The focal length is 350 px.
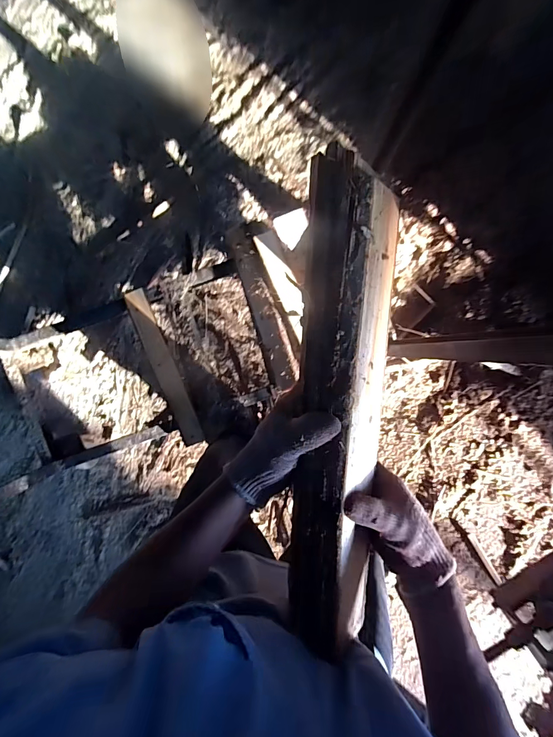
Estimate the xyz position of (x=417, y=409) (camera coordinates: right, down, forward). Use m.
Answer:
(0.508, 0.147, 1.260)

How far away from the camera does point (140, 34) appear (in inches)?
46.76

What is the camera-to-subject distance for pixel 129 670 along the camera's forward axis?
0.672 feet

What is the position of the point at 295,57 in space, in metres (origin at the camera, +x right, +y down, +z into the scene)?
(0.065, -1.054, 1.188)

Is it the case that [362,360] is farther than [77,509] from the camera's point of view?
No

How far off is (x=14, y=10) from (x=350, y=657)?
198.7 centimetres

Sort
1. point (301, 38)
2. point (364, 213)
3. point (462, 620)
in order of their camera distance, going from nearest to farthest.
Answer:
point (364, 213), point (462, 620), point (301, 38)

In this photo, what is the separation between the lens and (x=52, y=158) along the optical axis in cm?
123.1

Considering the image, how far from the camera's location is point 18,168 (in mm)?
1230

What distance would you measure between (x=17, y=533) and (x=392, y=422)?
4.480 ft

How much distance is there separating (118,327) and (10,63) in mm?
980

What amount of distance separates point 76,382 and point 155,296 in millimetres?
480

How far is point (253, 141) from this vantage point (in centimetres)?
122.7

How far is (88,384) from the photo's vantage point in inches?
49.25

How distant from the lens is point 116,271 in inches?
49.06

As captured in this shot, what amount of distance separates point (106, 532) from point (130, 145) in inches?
53.75

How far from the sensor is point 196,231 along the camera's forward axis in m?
1.243

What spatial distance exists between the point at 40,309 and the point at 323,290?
1.280 meters

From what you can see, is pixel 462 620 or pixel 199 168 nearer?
pixel 462 620

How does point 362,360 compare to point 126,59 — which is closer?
point 362,360

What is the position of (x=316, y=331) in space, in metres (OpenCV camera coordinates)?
(0.038, -0.035, 0.337)

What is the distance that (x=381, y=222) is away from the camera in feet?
1.110

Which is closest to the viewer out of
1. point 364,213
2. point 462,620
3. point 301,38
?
point 364,213
